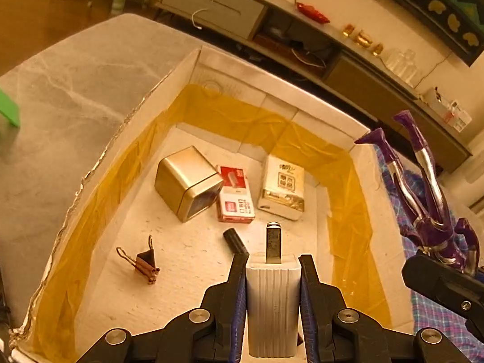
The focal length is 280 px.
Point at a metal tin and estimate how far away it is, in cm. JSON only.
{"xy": [187, 183], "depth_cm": 24.4}
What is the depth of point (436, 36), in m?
1.41
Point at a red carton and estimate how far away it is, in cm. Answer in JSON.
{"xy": [235, 201], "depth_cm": 29.8}
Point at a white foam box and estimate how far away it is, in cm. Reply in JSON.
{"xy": [203, 67], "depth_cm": 27.7}
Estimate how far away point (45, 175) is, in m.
0.22
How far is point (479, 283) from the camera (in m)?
0.10
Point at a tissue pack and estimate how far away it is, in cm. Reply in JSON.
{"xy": [282, 188], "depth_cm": 32.8}
